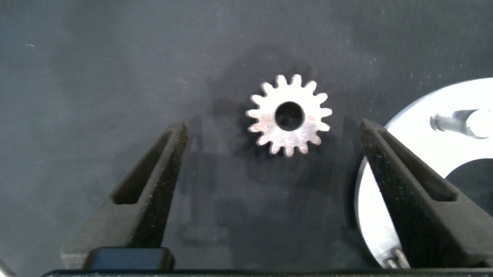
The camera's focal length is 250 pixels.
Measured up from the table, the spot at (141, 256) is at 94 millimetres.
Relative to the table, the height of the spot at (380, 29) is 0 millimetres.
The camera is 147 millimetres above the table.
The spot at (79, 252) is 93 millimetres above the table.
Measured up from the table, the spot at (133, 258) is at 95 millimetres.
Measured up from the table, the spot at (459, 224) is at 78 millimetres.
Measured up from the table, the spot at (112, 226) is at 86 millimetres.
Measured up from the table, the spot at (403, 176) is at 58 millimetres.
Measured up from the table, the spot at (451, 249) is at 82 millimetres.
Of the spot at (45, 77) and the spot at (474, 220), the spot at (474, 220) is higher.
